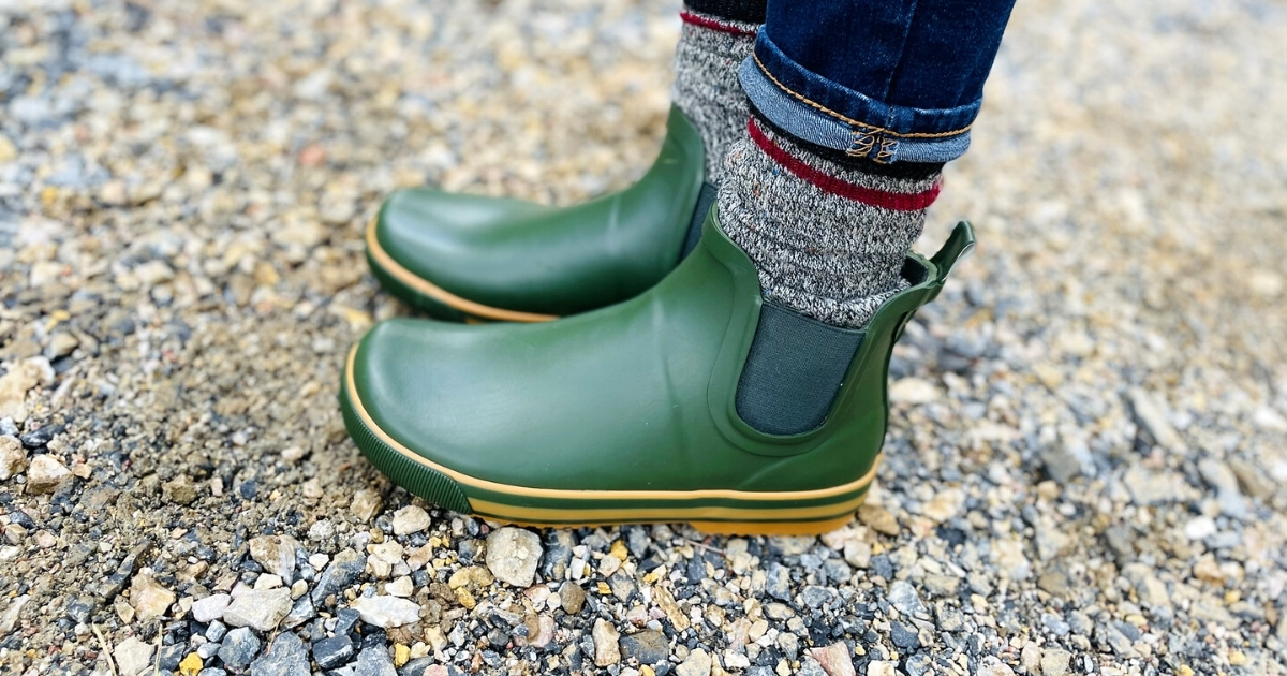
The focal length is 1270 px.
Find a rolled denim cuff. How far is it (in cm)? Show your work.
Position in the image: (851, 112)
Endpoints: (738, 76), (966, 148)
Size in pixels = √((966 - 738)² + (148 - 76)²) = 239 px
Actual size ≈ 10.8 cm
Distance = focal length · actual size / size in pixels = 1270 · 10.8 / 239 = 57.4 cm
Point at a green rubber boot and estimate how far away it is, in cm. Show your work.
Position in the image: (644, 405)
Endpoints: (350, 425), (886, 388)
Size in pixels = √((886 - 350)² + (425 - 388)²) = 537 px
Actual size ≈ 28.9 cm
Distance = focal length · actual size / size in pixels = 1270 · 28.9 / 537 = 68.3 cm
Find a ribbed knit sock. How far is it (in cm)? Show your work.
Position in the image: (823, 223)
Endpoints: (725, 172), (900, 264)
Size in pixels = √((900 - 725)² + (264 - 172)²) = 198 px
Actual size ≈ 9.6 cm
Distance = focal length · actual size / size in pixels = 1270 · 9.6 / 198 = 61.6 cm
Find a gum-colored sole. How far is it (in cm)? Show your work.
Position in the image: (591, 502)
Endpoints: (359, 449), (842, 526)
Size in pixels = √((842 - 359)² + (526 - 449)²) = 489 px
Actual size ≈ 27.0 cm
Distance = focal length · actual size / size in pixels = 1270 · 27.0 / 489 = 70.1 cm
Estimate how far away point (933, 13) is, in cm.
53.5
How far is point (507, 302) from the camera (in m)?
0.81
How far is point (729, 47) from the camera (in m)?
0.72
